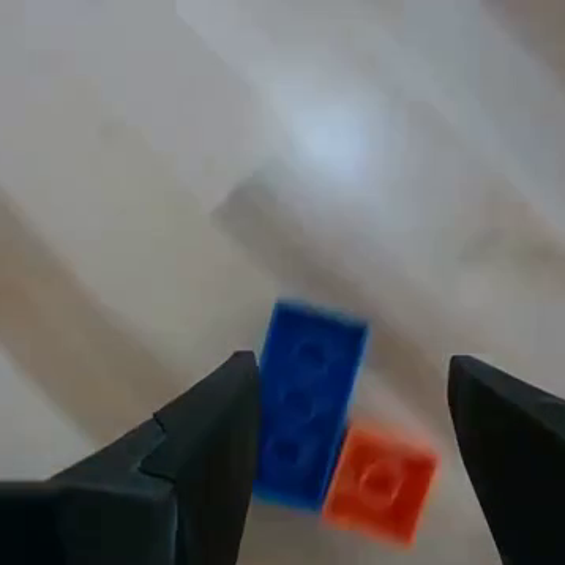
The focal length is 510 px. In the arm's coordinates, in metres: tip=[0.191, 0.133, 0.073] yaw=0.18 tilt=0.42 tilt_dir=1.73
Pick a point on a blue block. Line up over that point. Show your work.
Blue block: pixel (311, 406)
Where the gripper would land: (343, 355)
Offset right in the image ≈ -0.010 m
Offset up in the image ≈ -0.016 m
Image right, in the arm's axes = (cos(yaw), sin(yaw)) = (cos(0.18), sin(0.18)) = (0.984, 0.179)
Image up, in the arm's axes = (-sin(yaw), cos(yaw)) = (-0.179, 0.984)
Move = offset right × image right + offset up × image up = -0.010 × (0.984, 0.179) + (-0.016) × (-0.179, 0.984) = (-0.007, -0.018) m
New position = tip + move = (0.191, 0.133) + (-0.007, -0.018) = (0.184, 0.115) m
Length of the move = √((-0.007)² + (-0.018)²) = 0.019 m
Lined up before moving (within 0.02 m)? 0.019 < 0.02, so yes
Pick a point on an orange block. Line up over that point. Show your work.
Orange block: pixel (382, 477)
Where the gripper would land: (343, 355)
Offset right in the image ≈ 0.013 m
Offset up in the image ≈ -0.039 m
Image right, in the arm's axes = (cos(yaw), sin(yaw)) = (cos(0.18), sin(0.18)) = (0.984, 0.179)
Image up, in the arm's axes = (-sin(yaw), cos(yaw)) = (-0.179, 0.984)
Move = offset right × image right + offset up × image up = 0.013 × (0.984, 0.179) + (-0.039) × (-0.179, 0.984) = (0.020, -0.036) m
New position = tip + move = (0.191, 0.133) + (0.020, -0.036) = (0.211, 0.097) m
Length of the move = √(0.020² + (-0.036)²) = 0.041 m
Lined up before moving (within 0.02 m)? 0.041 ≥ 0.02, so no
